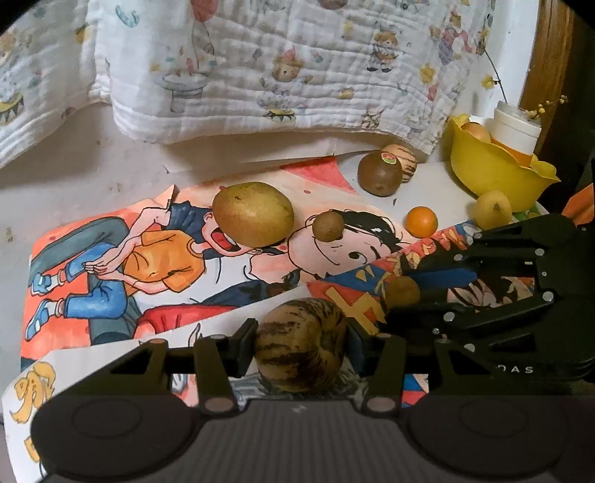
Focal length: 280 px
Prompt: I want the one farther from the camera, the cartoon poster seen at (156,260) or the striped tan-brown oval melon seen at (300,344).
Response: Of the cartoon poster seen at (156,260) and the striped tan-brown oval melon seen at (300,344), the one sitting further away is the cartoon poster.

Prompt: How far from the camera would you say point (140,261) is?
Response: In this image, the depth of point (140,261) is roughly 20.4 centimeters.

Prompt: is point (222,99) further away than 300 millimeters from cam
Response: no

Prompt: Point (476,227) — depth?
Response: Point (476,227) lies at roughly 30.6 centimeters from the camera.

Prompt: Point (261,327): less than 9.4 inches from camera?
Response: yes

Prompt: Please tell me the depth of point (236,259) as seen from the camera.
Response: In this image, the depth of point (236,259) is roughly 22.4 centimeters.

